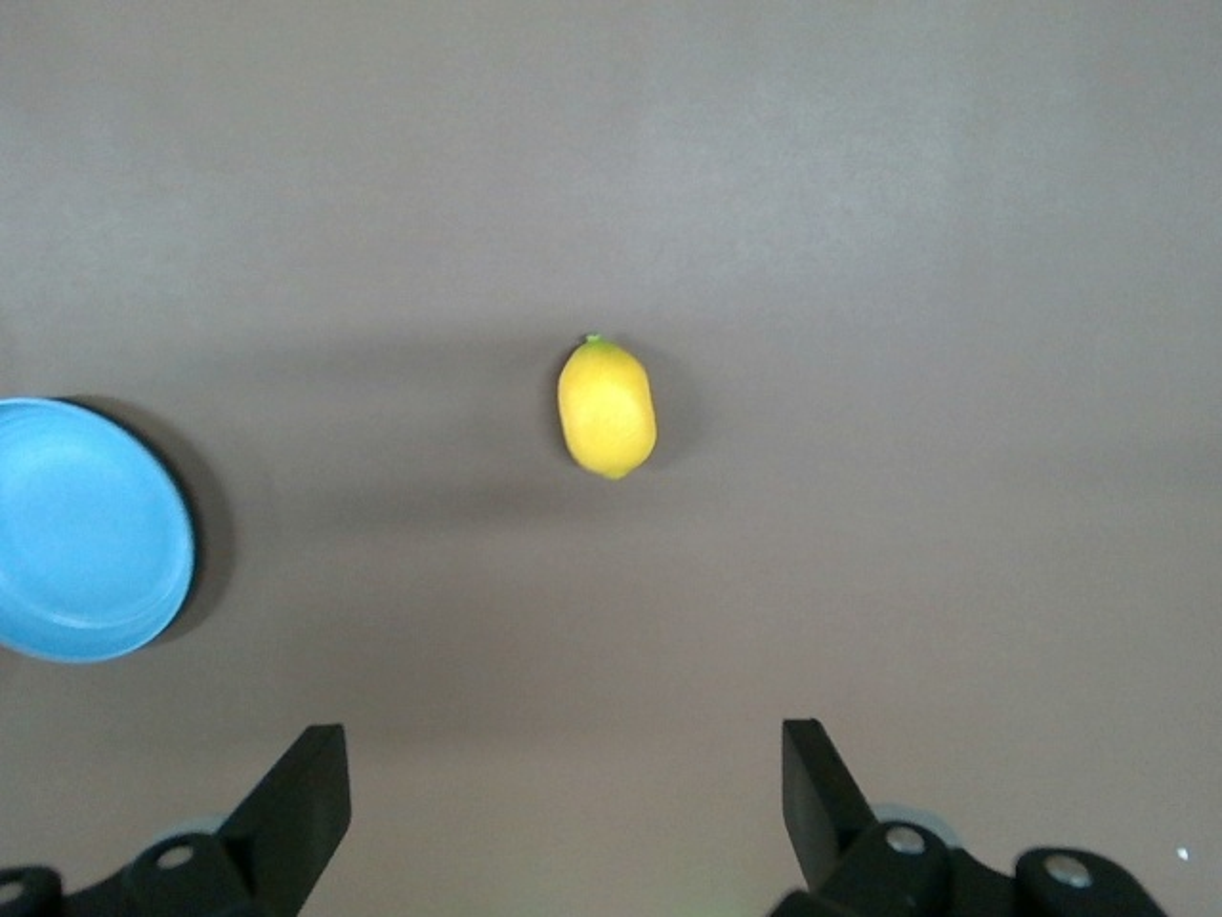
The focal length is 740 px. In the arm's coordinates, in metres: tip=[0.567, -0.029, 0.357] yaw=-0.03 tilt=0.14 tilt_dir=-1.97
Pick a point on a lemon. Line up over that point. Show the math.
Lemon: pixel (608, 425)
Spot straight below the gripper: (617, 438)
Error right in the image ≈ -0.006 m
Error up in the image ≈ 0.008 m
Image right, in the arm's axes = (cos(yaw), sin(yaw)) = (cos(-0.03), sin(-0.03)) = (1.000, -0.030)
Image up, in the arm's axes = (-sin(yaw), cos(yaw)) = (0.030, 1.000)
Move = error right · image right + error up · image up = -0.006 · (1.000, -0.030) + 0.008 · (0.030, 1.000) = (-0.006, 0.008) m
Target = tip + move = (0.567, -0.029) + (-0.006, 0.008) = (0.561, -0.021) m
Distance to move = √((-0.006)² + 0.008²) = 0.010 m
Lined up before moving (within 0.02 m)? 0.010 < 0.02, so yes
